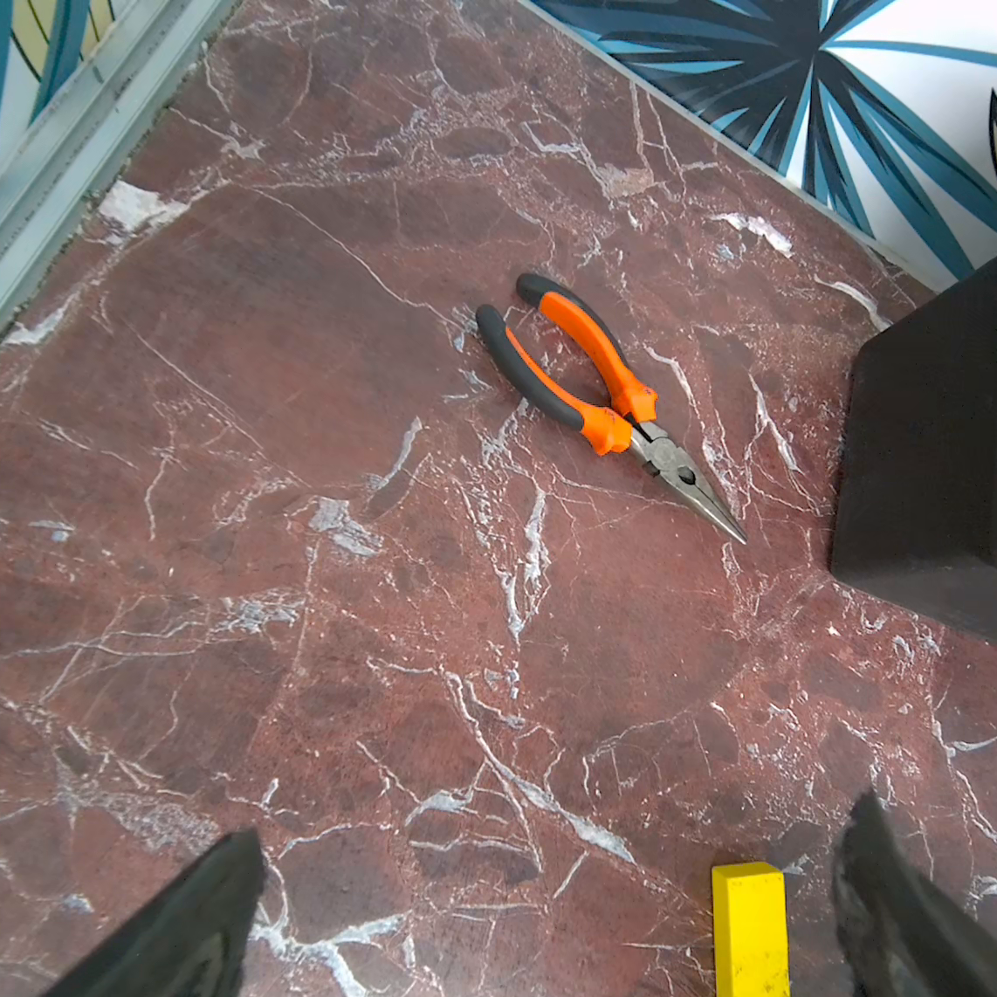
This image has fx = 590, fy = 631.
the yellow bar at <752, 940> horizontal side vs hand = right
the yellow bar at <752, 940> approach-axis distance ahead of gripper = 0.089 m
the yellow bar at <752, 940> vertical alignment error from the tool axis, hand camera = down 0.181 m
